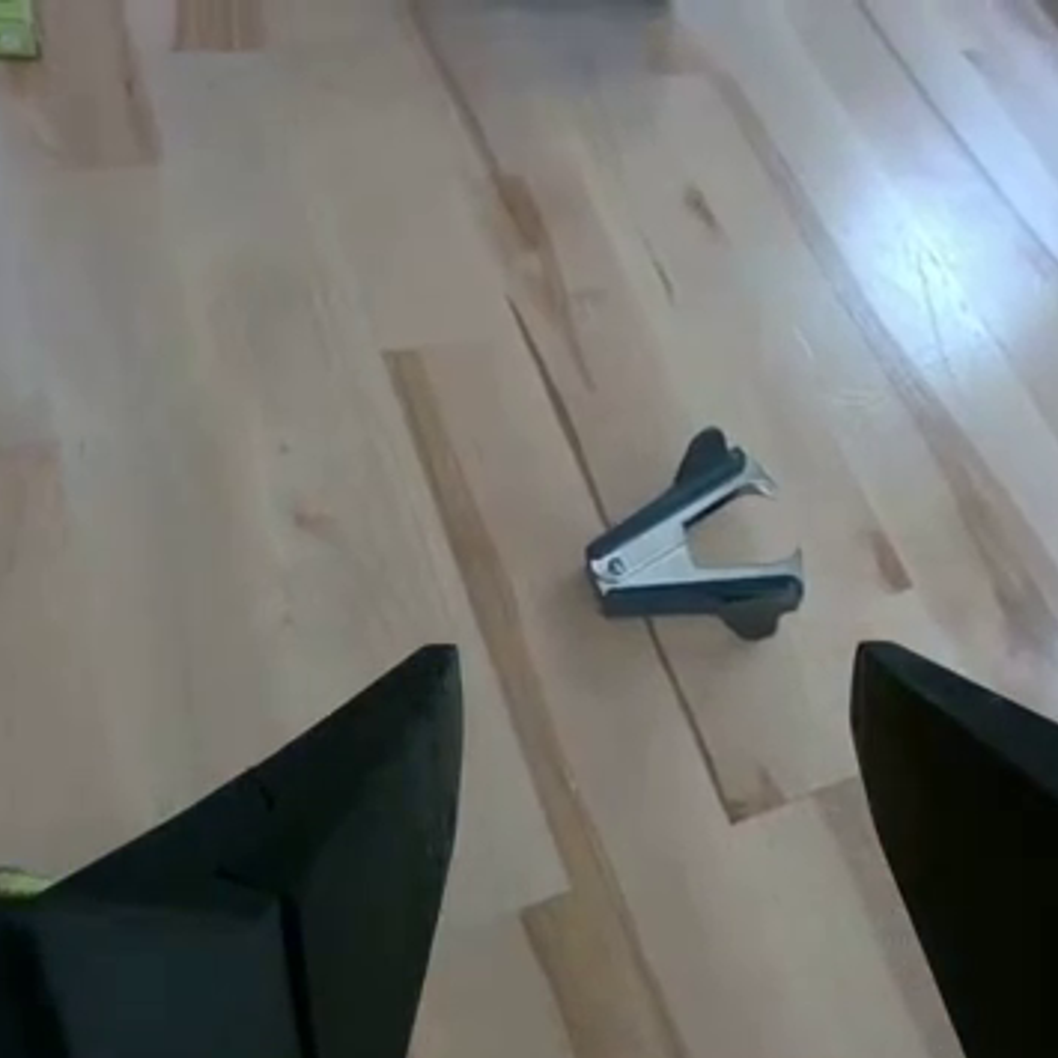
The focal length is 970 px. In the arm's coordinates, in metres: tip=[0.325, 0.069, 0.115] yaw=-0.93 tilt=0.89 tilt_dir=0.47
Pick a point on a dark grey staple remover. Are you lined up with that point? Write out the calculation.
Dark grey staple remover: at (648, 579)
Where the gripper would land if it went straight down: (515, 894)
Gap right in the image ≈ 0.029 m
Gap up in the image ≈ 0.077 m
Image right, in the arm's axes = (cos(yaw), sin(yaw)) = (cos(-0.93), sin(-0.93)) = (0.598, -0.802)
Image up, in the arm's axes = (-sin(yaw), cos(yaw)) = (0.802, 0.598)
Move = gap right × image right + gap up × image up = 0.029 × (0.598, -0.802) + 0.077 × (0.802, 0.598) = (0.079, 0.023) m
New position = tip + move = (0.325, 0.069) + (0.079, 0.023) = (0.404, 0.092) m
Distance to move = √(0.079² + 0.023²) = 0.082 m
Lined up (within 0.02 m)? 0.082 ≥ 0.02, so no
